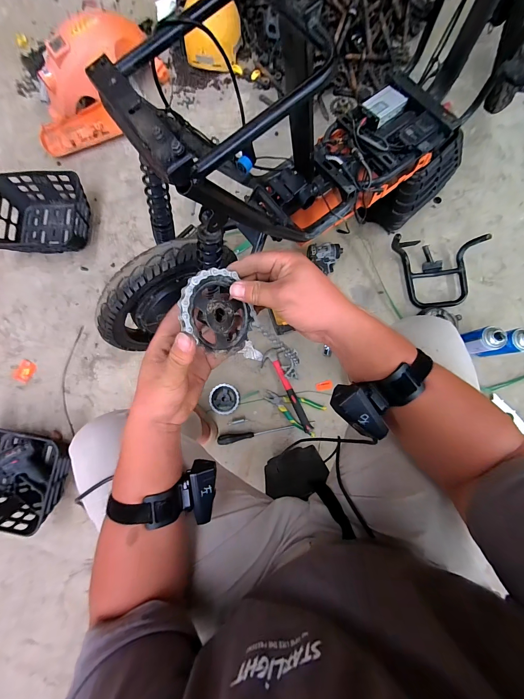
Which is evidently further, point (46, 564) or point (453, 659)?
point (46, 564)

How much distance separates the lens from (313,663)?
211mm

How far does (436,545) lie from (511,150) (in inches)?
44.78

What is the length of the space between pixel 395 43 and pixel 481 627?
1.44 meters

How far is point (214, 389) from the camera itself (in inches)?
33.69

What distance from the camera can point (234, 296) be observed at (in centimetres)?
29.4

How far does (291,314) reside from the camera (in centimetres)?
27.9

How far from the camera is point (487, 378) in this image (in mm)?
843

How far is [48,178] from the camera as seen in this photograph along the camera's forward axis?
909 mm

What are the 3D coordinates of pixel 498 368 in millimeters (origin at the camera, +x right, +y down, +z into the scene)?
(708, 57, 828)

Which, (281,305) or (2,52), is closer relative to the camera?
(281,305)

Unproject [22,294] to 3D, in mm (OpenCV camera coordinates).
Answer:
(-813, -187, 940)

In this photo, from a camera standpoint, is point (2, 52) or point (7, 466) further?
point (2, 52)

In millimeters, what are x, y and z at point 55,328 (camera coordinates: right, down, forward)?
(-693, -70, 928)

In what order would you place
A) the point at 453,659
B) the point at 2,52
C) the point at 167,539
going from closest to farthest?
1. the point at 453,659
2. the point at 167,539
3. the point at 2,52

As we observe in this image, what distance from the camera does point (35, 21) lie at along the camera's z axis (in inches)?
42.30

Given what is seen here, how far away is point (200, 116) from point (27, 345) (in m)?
1.00

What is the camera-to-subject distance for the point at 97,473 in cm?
35.7

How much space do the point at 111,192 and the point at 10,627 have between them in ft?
4.70

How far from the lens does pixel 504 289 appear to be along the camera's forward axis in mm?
840

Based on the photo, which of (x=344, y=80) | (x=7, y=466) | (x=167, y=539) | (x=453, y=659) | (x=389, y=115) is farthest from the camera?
(x=344, y=80)

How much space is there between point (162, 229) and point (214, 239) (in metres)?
0.23

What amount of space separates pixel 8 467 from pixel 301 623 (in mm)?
978
